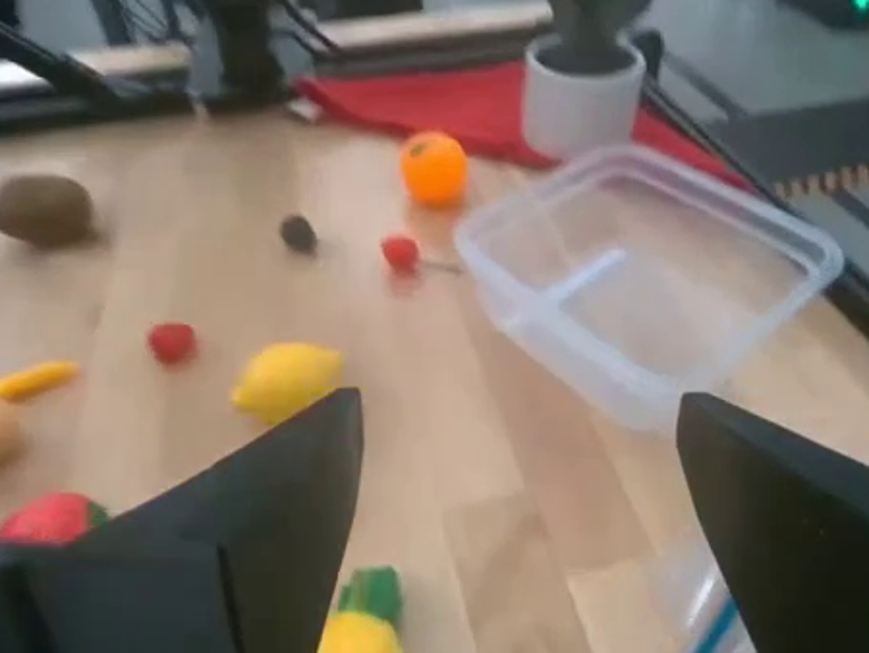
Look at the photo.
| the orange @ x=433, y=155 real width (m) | 0.049 |
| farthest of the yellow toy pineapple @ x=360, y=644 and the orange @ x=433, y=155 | orange |
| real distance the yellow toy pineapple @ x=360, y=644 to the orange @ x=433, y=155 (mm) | 346 |
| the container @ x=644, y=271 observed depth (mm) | 443 |
